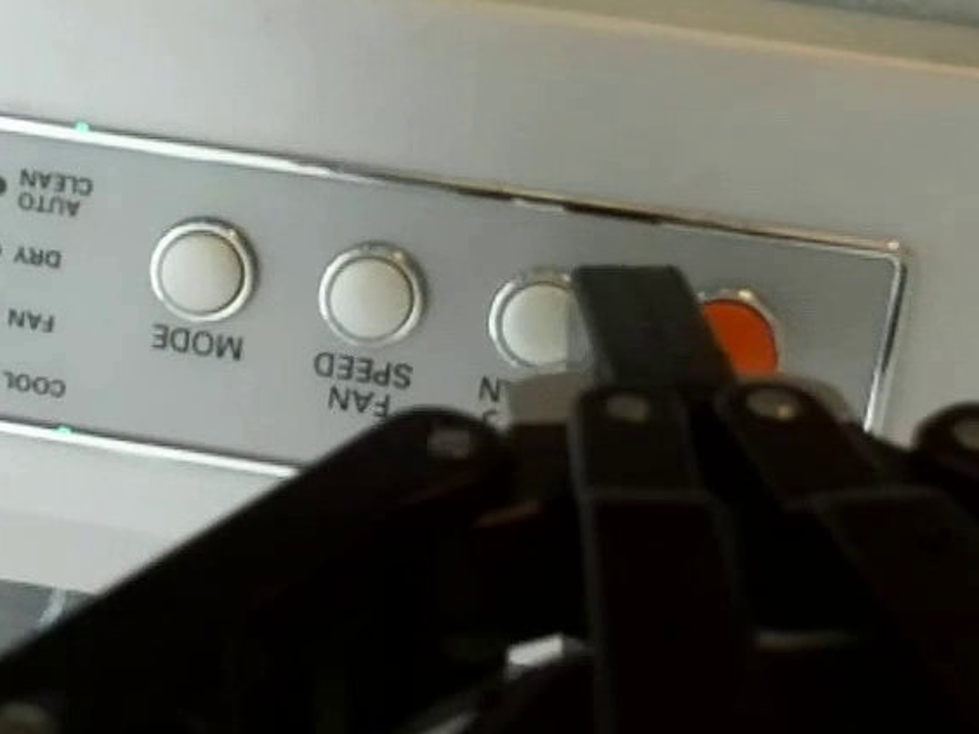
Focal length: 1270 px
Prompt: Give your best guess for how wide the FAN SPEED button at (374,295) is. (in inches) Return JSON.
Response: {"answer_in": 0.6}

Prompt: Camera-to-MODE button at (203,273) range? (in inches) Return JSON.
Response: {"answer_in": 7.5}

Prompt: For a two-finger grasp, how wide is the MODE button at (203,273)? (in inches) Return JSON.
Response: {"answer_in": 0.6}

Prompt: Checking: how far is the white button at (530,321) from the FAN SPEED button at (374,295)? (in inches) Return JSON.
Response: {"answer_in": 0.9}

